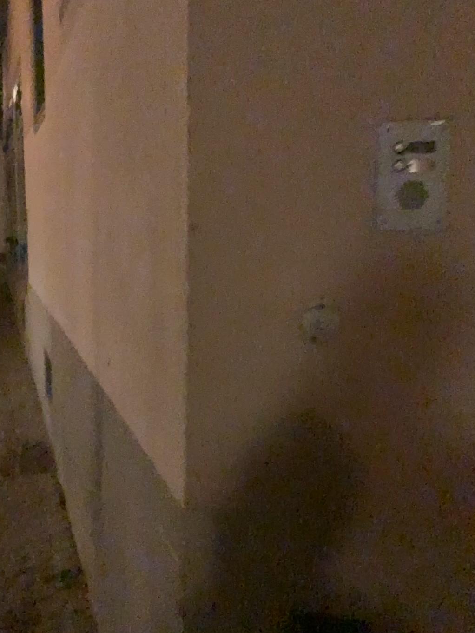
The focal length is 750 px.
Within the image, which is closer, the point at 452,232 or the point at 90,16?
the point at 452,232

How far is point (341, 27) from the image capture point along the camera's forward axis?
1273 mm

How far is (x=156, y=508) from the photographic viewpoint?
161 cm

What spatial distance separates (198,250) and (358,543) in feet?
2.01

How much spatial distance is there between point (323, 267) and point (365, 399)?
249mm

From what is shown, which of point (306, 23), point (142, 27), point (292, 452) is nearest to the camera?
point (306, 23)

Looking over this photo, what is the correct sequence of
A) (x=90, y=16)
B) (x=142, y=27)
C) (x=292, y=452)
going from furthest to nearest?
(x=90, y=16)
(x=142, y=27)
(x=292, y=452)

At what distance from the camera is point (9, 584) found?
293 cm

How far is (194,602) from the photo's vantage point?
4.70 ft

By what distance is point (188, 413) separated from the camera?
54.8 inches

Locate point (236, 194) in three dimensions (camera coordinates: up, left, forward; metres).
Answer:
(0.22, 0.00, 1.33)

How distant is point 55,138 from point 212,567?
2753 millimetres

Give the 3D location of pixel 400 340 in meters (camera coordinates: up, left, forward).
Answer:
(-0.04, -0.29, 1.32)

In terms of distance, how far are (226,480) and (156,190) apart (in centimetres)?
60

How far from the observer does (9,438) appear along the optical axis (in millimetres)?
4809

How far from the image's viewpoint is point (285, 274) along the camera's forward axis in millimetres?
1337

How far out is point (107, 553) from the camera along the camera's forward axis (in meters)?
2.30

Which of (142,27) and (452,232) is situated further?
(142,27)

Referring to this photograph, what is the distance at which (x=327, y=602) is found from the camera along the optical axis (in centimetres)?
139

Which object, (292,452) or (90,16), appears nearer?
(292,452)

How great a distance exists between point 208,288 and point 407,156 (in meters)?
0.41

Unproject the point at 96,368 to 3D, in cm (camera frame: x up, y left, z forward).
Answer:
(-18, 49, 257)

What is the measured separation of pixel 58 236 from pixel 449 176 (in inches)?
104
